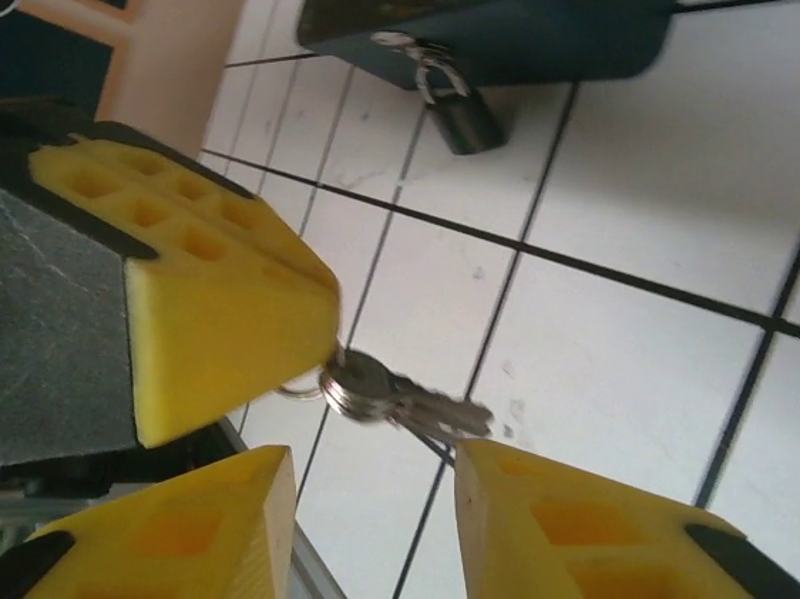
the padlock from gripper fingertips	197 millimetres
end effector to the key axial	20 millimetres
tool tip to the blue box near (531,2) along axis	124 millimetres
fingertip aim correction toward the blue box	right by 51 millimetres, up by 68 millimetres
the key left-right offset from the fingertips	right by 7 millimetres
